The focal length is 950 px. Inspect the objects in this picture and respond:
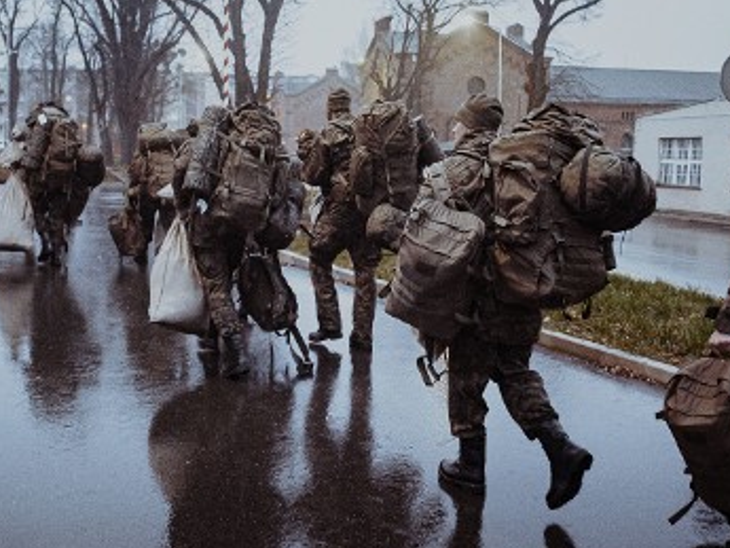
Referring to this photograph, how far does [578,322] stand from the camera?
8.80 meters

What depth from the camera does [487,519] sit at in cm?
451

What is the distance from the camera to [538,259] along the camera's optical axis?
4.32 metres

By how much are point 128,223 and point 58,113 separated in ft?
5.52

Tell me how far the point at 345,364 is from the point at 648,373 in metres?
2.30

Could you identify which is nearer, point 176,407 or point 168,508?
point 168,508

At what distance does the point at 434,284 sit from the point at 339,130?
12.8ft

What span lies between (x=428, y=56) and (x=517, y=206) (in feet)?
150

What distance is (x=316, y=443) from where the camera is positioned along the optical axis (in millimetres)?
5550

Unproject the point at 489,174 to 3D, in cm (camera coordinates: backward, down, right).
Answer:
(-451, -47, 59)

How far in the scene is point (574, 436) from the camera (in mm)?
5872

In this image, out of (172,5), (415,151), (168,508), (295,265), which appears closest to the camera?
(168,508)

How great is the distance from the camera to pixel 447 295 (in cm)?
429

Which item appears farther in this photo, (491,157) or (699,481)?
(491,157)

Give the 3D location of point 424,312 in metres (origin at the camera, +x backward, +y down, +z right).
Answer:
(-4.35, 0.17, 0.27)

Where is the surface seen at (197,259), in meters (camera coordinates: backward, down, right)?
(-7.10, -0.11, -1.25)

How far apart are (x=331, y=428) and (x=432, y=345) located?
129 cm

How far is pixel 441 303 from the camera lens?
170 inches

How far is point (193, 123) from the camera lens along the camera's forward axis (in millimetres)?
7842

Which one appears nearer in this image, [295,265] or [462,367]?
[462,367]

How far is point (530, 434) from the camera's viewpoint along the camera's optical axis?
15.0 feet

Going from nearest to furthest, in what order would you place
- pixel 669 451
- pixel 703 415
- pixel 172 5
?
pixel 703 415, pixel 669 451, pixel 172 5

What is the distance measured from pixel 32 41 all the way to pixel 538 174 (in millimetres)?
72671
